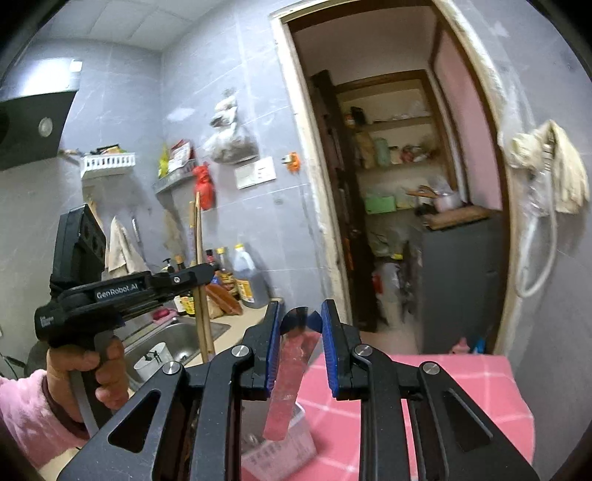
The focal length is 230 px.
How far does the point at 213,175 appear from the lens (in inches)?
34.91

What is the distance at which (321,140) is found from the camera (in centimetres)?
76.6

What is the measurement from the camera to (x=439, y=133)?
4.605ft

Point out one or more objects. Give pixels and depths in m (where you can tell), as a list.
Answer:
- rag [555,166]
- steel sink [177,340]: 0.825 m
- pink checked table [477,390]
- metal spoon [292,351]
- doorway [400,184]: 1.783 m
- white slotted utensil basket [281,451]

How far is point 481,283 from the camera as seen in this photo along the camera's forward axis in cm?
87.4

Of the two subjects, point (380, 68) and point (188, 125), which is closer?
point (188, 125)

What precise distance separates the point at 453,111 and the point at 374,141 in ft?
2.532

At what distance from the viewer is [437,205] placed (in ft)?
3.934

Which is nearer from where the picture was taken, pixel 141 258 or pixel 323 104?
pixel 141 258

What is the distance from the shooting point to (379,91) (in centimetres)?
157.5

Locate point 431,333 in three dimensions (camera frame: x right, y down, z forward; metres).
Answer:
(0.749, 0.472, 1.055)

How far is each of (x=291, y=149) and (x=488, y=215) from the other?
3.246 feet

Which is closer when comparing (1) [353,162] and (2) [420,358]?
(2) [420,358]

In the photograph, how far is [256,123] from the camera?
0.749m

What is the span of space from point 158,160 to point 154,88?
47.4cm

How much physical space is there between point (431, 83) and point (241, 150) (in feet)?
5.696

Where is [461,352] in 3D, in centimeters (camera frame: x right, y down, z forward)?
(91.5, 57.9, 93.1)

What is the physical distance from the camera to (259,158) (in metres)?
0.778
